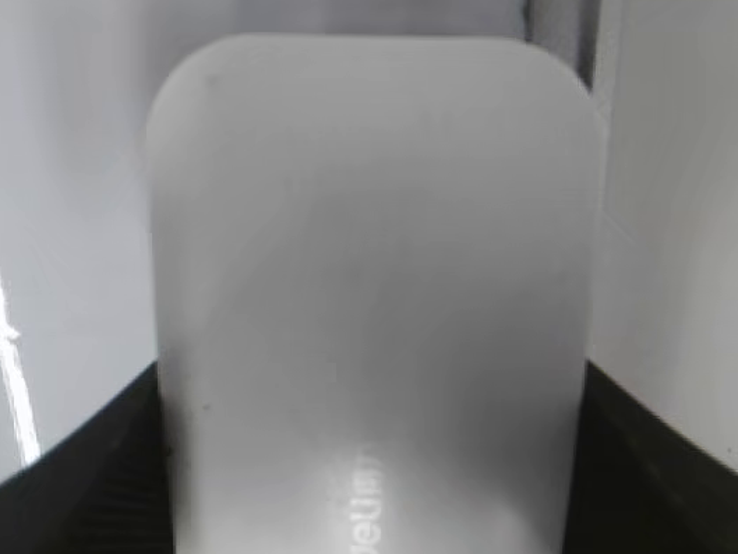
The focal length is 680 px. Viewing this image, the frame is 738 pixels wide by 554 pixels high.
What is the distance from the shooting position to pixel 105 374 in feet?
0.56

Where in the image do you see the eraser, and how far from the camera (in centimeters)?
(371, 321), 9.8 centimeters

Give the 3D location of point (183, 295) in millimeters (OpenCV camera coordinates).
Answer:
(-26, 3, 97)

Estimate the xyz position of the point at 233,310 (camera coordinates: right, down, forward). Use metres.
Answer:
(-0.019, 0.005, 0.098)

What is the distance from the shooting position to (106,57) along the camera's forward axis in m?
0.14

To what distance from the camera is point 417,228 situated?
0.309 ft

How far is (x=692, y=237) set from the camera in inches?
6.17

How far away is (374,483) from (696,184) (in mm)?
101

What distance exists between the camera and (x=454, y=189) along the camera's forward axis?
92 mm

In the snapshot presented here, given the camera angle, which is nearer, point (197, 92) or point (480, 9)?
point (197, 92)

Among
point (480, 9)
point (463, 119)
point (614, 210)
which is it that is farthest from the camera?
point (614, 210)

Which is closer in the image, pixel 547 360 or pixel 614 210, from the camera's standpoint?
pixel 547 360

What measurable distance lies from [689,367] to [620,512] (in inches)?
3.89

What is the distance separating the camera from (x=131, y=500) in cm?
9.0

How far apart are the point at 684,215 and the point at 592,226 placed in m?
0.07

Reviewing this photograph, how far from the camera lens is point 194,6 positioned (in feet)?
0.45

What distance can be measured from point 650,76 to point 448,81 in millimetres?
76

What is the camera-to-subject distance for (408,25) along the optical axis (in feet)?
0.45
